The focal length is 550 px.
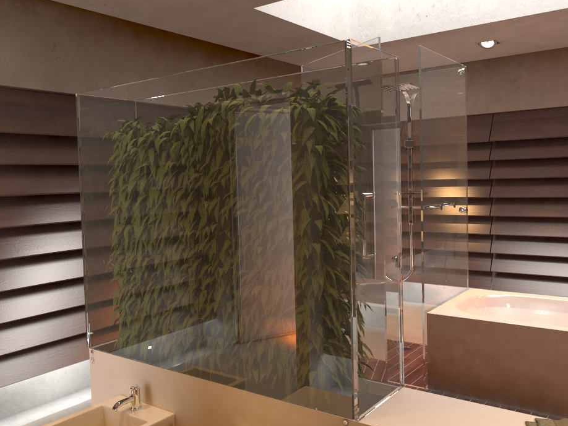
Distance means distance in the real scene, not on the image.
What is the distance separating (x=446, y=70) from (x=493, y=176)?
210 cm

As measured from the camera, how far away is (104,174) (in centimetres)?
244

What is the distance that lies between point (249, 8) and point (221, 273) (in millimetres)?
2168

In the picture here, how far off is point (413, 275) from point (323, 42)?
2.06 metres

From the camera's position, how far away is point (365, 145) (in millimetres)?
1766

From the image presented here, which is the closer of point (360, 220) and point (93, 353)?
point (360, 220)

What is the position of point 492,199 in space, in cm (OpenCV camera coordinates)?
(215, -14, 569)

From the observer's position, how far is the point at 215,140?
2.03 metres

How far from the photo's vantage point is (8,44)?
3310mm

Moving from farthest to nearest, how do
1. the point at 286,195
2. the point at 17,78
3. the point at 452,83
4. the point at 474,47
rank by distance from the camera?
the point at 474,47, the point at 452,83, the point at 17,78, the point at 286,195

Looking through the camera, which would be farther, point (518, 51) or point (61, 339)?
point (518, 51)

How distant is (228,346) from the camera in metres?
2.06

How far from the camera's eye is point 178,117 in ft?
7.02

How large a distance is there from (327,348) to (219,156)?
787mm

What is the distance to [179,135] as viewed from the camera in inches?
84.4

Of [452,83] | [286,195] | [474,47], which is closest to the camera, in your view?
[286,195]

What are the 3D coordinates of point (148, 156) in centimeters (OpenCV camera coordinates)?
(-56, -23, 226)

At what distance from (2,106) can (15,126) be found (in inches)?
5.9

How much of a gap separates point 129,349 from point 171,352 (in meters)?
0.28

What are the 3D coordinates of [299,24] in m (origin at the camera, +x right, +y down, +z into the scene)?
(0.11, -1.37, 3.99)

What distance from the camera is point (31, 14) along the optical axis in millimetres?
3422

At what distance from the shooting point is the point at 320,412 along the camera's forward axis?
6.04 ft

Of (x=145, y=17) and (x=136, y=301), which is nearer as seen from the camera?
(x=136, y=301)
